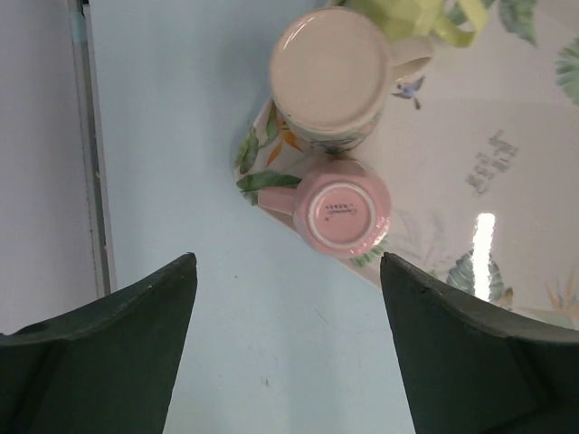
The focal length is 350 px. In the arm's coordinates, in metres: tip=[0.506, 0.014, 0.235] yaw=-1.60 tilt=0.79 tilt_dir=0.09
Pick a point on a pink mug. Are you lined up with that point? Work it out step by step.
Pink mug: at (340, 205)
Spot straight below the gripper: (307, 230)
Offset right in the picture ≈ 0.024 m
Offset up in the picture ≈ 0.017 m
Picture right, in the arm's axes = (cos(yaw), sin(yaw)) = (cos(-1.60), sin(-1.60)) = (-0.029, -1.000)
Picture up, in the arm's axes = (-sin(yaw), cos(yaw)) = (1.000, -0.029)
Move = offset right * picture right + offset up * picture up = 0.024 * (-0.029, -1.000) + 0.017 * (1.000, -0.029) = (0.016, -0.024) m
New position = tip + move = (0.506, 0.014) + (0.016, -0.024) = (0.522, -0.010) m
Distance to move = sqrt(0.016^2 + (-0.024)^2) = 0.029 m
Lined up (within 0.02 m)? 0.029 >= 0.02, so no
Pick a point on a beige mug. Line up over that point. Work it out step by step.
Beige mug: at (335, 67)
Spot straight below the gripper: (307, 230)
Offset right in the picture ≈ 0.019 m
Offset up in the picture ≈ 0.102 m
Picture right, in the arm's axes = (cos(yaw), sin(yaw)) = (cos(-1.60), sin(-1.60)) = (-0.029, -1.000)
Picture up, in the arm's axes = (-sin(yaw), cos(yaw)) = (1.000, -0.029)
Move = offset right * picture right + offset up * picture up = 0.019 * (-0.029, -1.000) + 0.102 * (1.000, -0.029) = (0.101, -0.022) m
New position = tip + move = (0.506, 0.014) + (0.101, -0.022) = (0.607, -0.008) m
Distance to move = sqrt(0.101^2 + (-0.022)^2) = 0.103 m
Lined up before moving (within 0.02 m)? 0.103 >= 0.02, so no
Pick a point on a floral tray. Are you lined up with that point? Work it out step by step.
Floral tray: at (473, 145)
Spot straight below the gripper: (307, 230)
Offset right in the picture ≈ 0.150 m
Offset up in the picture ≈ 0.069 m
Picture right, in the arm's axes = (cos(yaw), sin(yaw)) = (cos(-1.60), sin(-1.60)) = (-0.029, -1.000)
Picture up, in the arm's axes = (-sin(yaw), cos(yaw)) = (1.000, -0.029)
Move = offset right * picture right + offset up * picture up = 0.150 * (-0.029, -1.000) + 0.069 * (1.000, -0.029) = (0.065, -0.152) m
New position = tip + move = (0.506, 0.014) + (0.065, -0.152) = (0.571, -0.138) m
Distance to move = sqrt(0.065^2 + (-0.152)^2) = 0.165 m
Lined up (within 0.02 m)? 0.165 >= 0.02, so no
